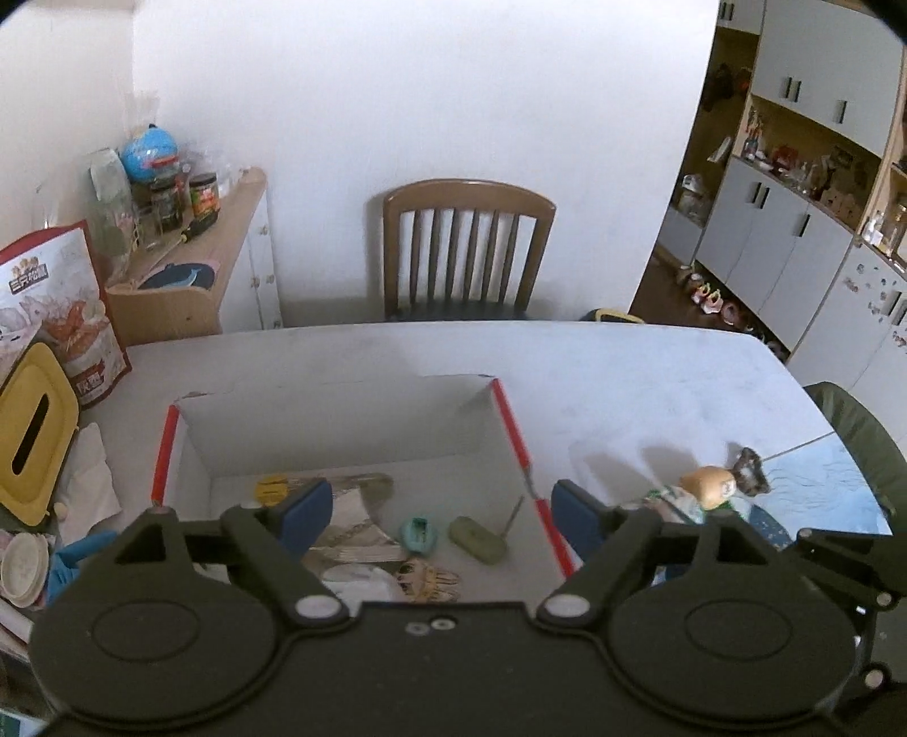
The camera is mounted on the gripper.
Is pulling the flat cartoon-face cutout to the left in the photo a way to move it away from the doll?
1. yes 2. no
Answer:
1
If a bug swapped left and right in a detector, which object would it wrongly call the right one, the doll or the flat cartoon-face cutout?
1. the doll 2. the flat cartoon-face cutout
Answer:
2
